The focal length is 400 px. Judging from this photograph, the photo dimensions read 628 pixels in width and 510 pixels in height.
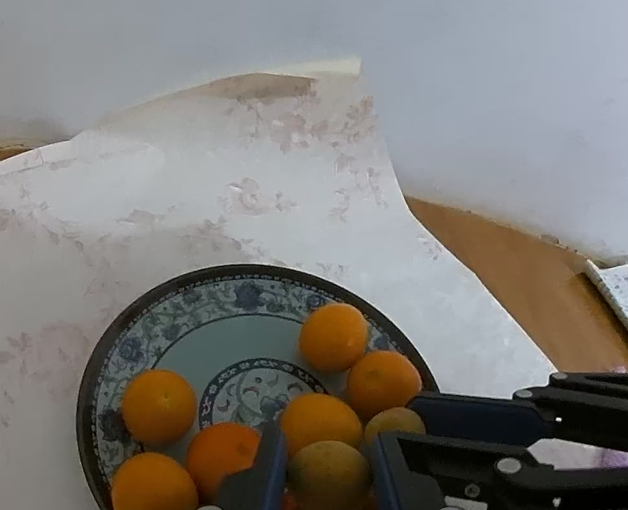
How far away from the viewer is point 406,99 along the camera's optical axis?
13.07 inches

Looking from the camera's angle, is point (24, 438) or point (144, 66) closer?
point (24, 438)

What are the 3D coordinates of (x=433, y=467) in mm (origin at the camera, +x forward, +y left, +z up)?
(102, -36, -62)

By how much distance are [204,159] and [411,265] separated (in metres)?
0.197

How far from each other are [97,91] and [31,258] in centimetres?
16.8

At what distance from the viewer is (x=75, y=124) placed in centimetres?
30.9

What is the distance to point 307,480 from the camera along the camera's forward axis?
0.343 ft

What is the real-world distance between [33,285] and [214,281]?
0.115m

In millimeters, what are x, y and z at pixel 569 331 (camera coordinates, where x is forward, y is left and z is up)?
(323, -248, -62)

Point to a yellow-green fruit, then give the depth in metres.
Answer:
(331, 478), 0.103 metres

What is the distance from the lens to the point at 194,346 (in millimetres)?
193

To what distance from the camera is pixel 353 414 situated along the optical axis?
0.516ft

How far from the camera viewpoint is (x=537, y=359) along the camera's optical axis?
27.3cm

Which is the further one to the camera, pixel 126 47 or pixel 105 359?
pixel 126 47

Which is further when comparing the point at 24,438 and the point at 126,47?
the point at 126,47

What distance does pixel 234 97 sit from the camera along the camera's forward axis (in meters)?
0.312

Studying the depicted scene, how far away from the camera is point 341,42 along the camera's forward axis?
0.964ft

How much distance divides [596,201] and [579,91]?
16.5 cm
